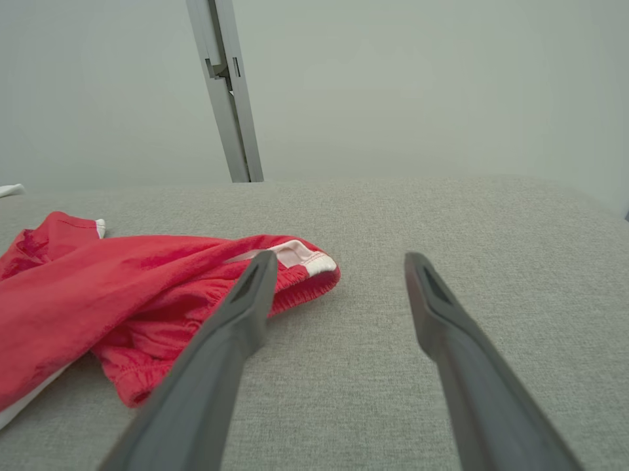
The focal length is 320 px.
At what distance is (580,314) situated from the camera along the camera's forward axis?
21.8cm

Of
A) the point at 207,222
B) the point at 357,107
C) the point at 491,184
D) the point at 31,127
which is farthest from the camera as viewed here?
the point at 31,127

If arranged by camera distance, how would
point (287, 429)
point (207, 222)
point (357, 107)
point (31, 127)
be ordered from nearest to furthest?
point (287, 429) < point (207, 222) < point (357, 107) < point (31, 127)

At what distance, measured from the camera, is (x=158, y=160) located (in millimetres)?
756

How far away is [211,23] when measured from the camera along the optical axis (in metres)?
0.607

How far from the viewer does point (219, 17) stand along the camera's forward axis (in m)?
0.598

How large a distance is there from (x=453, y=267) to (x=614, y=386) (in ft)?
0.407

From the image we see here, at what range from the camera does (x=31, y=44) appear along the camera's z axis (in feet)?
2.071

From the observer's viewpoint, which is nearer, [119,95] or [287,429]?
[287,429]

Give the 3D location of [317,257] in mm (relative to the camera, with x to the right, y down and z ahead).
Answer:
(2, 15, 224)

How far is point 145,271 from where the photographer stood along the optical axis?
0.207 meters

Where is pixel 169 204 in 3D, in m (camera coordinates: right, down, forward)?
(-0.179, -0.038, 0.406)

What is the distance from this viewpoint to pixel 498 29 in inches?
22.48

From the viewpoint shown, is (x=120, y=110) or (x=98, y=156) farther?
(x=98, y=156)

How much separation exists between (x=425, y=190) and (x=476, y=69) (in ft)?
1.282

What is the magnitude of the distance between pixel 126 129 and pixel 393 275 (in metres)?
0.714

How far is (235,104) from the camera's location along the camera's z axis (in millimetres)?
693

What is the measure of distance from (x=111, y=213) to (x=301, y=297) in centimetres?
29.7

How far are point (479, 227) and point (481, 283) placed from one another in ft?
0.286

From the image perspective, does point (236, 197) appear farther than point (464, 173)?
No

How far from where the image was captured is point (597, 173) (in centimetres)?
70.7

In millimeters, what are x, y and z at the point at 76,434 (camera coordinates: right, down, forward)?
(-134, 113, 182)

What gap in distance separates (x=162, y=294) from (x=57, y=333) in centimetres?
5.9
